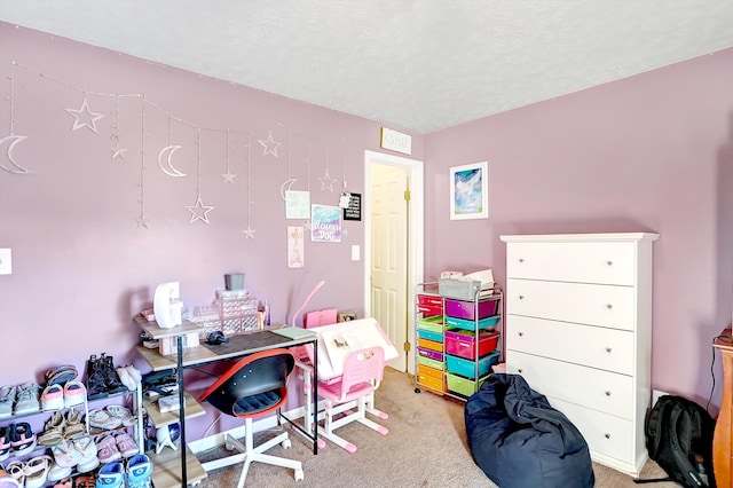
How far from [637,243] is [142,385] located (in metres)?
2.96

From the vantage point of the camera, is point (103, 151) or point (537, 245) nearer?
point (103, 151)

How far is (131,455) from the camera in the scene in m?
1.88

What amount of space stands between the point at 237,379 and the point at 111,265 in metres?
0.97

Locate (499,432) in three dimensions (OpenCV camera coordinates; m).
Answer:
(0.80, 1.13, 2.26)

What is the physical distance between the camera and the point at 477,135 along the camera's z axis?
3373 millimetres

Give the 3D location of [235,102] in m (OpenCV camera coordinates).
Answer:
(-0.90, -0.97, 2.58)

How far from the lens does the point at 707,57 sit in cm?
221

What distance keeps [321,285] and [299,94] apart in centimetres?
144

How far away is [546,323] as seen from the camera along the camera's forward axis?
8.34ft

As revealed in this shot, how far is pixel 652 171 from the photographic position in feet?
7.97

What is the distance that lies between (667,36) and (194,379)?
339 centimetres

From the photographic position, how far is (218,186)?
2.51 meters

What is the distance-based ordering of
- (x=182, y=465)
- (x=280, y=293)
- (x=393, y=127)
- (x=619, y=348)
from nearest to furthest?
(x=182, y=465), (x=619, y=348), (x=280, y=293), (x=393, y=127)

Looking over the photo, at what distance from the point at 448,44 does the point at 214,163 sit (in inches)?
63.7

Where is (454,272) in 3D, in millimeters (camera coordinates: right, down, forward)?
(812, 260, 3490)

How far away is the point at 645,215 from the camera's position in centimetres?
246

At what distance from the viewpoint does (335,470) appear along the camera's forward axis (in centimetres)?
226

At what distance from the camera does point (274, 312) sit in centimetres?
278

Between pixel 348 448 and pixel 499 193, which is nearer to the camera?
pixel 348 448

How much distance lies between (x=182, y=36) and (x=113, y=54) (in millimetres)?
471

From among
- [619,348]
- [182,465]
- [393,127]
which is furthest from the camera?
[393,127]
